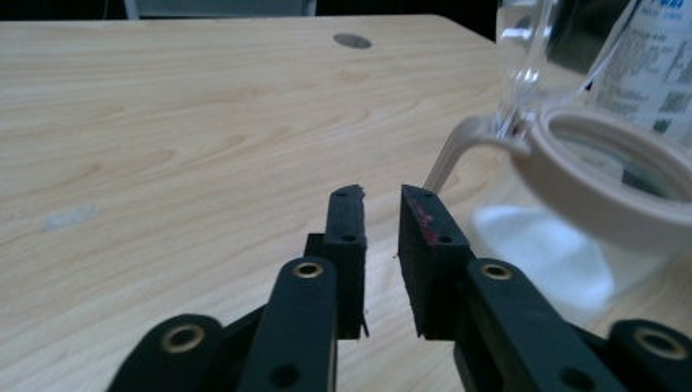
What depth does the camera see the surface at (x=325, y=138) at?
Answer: about 27.8 cm
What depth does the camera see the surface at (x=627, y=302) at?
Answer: about 21.0 cm
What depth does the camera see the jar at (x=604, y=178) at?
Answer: about 12.5 cm
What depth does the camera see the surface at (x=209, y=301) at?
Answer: about 16.4 cm
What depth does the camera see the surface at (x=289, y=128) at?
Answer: about 27.8 cm
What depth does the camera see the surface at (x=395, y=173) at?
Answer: about 26.1 cm
